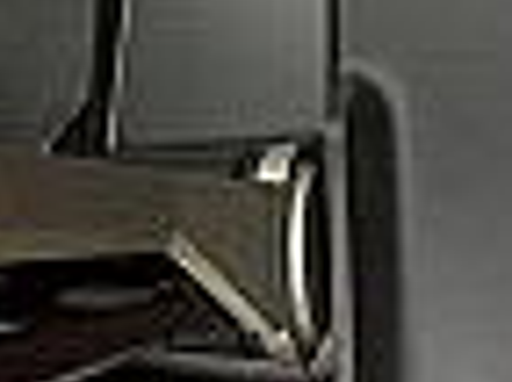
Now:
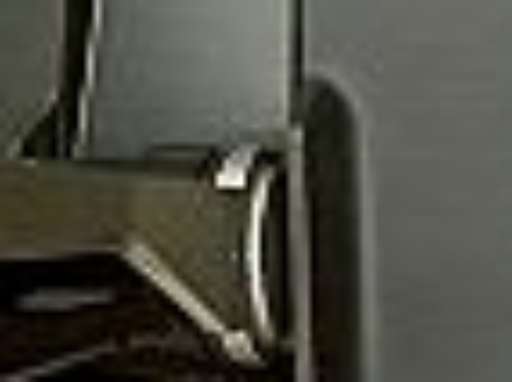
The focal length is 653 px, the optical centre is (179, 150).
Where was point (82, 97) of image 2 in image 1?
[112, 95]
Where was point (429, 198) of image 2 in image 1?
[471, 197]
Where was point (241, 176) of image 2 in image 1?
[280, 176]
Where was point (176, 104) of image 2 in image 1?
[208, 101]
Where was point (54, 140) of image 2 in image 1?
[83, 139]
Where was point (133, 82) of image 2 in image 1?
[164, 80]
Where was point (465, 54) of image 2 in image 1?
[508, 49]
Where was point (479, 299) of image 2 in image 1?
out of view
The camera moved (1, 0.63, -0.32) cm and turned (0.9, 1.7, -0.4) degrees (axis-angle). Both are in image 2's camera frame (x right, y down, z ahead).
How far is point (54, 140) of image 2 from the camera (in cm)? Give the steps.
Same point in image 1: (83, 139)
Lens distortion: small
Without the rotation = (83, 139) rotated by (-0.9, -1.7, 0.4) degrees = (63, 148)
Shift in x = 63 - 54 = 9 px, too small to triangulate
Depth ≈ 50.0 cm
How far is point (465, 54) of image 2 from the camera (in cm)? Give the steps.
Same point in image 1: (508, 49)
Lens distortion: small
Without the rotation = (508, 49) rotated by (-0.9, -1.7, 0.4) degrees = (484, 63)
Shift in x = 484 - 465 = 19 px
Pixels from centre = 484 - 179 = 305 px
Depth = (focal length × move right - pixels from centre × move ahead) / shift = (653 × 1 - 305 × (-0.32)) / 19 = (653 - (-97.6)) / 19 = 750.6 / 19 = 39.5 cm
